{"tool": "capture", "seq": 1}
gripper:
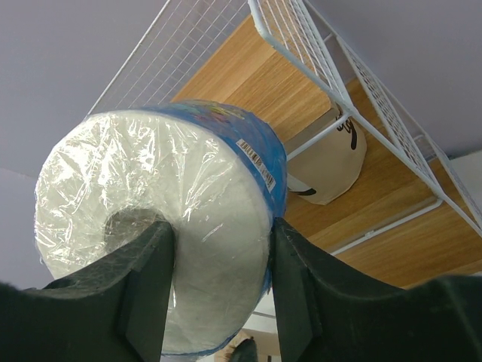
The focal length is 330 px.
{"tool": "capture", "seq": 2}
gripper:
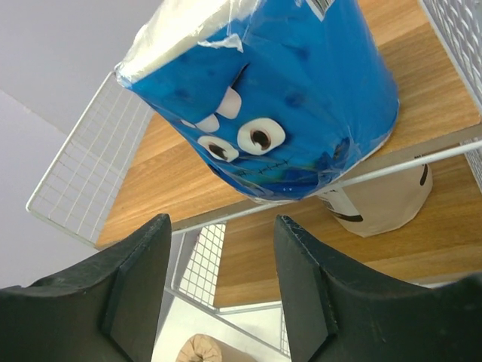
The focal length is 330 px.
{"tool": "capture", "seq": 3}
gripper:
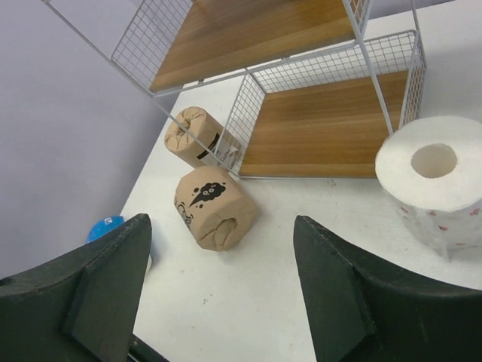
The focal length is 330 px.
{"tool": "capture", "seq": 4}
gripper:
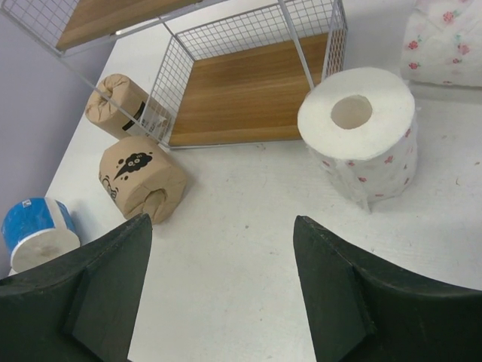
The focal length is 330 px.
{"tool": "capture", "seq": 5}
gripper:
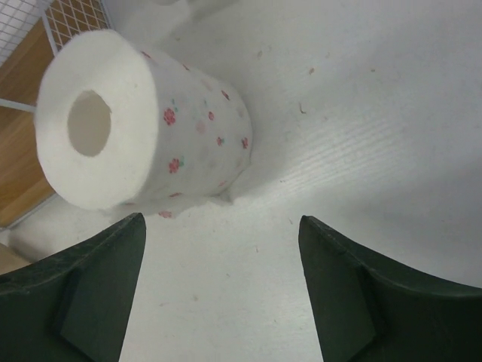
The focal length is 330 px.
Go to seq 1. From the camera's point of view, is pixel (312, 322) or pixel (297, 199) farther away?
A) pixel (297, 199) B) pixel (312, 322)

A) pixel (297, 199)

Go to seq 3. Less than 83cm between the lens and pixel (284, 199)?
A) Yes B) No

A) Yes

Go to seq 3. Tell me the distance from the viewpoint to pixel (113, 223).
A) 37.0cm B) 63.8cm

B) 63.8cm

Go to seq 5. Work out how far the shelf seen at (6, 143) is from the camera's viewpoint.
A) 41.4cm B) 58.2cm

A) 41.4cm

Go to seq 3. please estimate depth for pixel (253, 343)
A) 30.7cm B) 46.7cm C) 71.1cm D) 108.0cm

B) 46.7cm

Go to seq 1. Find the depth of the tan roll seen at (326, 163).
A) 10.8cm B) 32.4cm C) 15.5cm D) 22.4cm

B) 32.4cm

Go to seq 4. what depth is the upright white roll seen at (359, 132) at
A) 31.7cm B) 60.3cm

A) 31.7cm

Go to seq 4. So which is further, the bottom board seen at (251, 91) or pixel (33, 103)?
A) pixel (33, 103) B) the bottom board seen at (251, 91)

A) pixel (33, 103)

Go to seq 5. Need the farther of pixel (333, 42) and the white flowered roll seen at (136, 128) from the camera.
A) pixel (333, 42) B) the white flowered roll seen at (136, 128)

A) pixel (333, 42)

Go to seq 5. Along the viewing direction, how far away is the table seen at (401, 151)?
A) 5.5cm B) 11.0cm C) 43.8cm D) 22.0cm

D) 22.0cm

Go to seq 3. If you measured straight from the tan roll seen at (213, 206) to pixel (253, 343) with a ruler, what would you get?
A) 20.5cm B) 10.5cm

A) 20.5cm

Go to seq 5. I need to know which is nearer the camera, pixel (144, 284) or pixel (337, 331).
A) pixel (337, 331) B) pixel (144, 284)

A) pixel (337, 331)

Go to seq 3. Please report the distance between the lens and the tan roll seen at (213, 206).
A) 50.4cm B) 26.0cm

A) 50.4cm

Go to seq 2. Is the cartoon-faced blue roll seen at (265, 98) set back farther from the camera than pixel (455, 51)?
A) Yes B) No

B) No

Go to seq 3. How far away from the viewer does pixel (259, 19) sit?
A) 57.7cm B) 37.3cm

B) 37.3cm

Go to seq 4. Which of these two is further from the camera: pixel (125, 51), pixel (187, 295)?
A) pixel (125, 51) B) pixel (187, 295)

A) pixel (125, 51)

